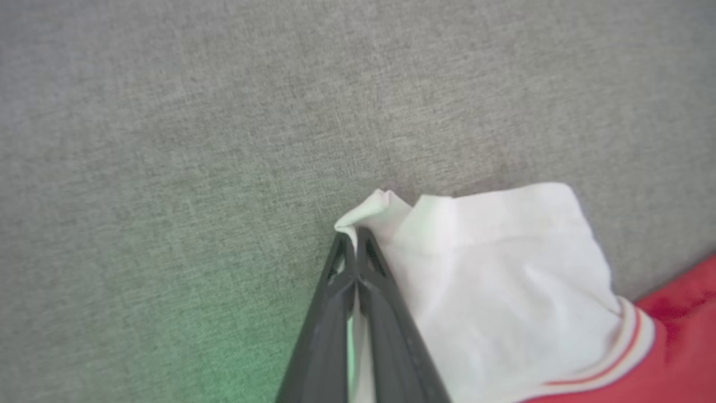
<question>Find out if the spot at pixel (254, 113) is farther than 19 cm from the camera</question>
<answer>no</answer>
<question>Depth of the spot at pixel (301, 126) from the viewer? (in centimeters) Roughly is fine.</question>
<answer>10 cm</answer>
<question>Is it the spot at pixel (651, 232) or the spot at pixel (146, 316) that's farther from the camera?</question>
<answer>the spot at pixel (651, 232)</answer>
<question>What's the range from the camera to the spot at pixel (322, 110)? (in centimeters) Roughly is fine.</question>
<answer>10 cm</answer>
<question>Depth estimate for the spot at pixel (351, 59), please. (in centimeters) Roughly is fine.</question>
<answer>10 cm</answer>
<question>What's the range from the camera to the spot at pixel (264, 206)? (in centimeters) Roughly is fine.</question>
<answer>10 cm</answer>
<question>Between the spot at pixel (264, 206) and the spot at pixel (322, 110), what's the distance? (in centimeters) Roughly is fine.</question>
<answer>4 cm</answer>
